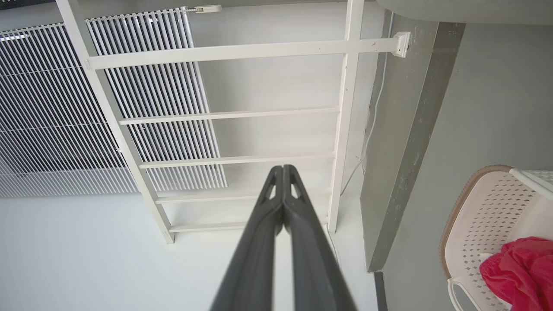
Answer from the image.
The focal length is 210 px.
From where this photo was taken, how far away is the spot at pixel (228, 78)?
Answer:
961 mm
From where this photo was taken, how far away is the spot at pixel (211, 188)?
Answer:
1088 mm
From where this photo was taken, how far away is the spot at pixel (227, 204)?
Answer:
1138 mm
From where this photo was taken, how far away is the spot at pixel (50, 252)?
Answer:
1133 mm
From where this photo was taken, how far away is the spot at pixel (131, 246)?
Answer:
1126 mm
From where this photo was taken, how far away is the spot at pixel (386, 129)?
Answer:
819 mm
